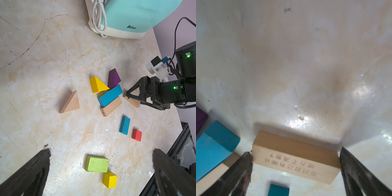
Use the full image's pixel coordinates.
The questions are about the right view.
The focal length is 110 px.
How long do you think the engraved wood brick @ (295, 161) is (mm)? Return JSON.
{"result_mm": 74}

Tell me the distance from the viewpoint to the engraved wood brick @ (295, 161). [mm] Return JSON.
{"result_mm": 90}

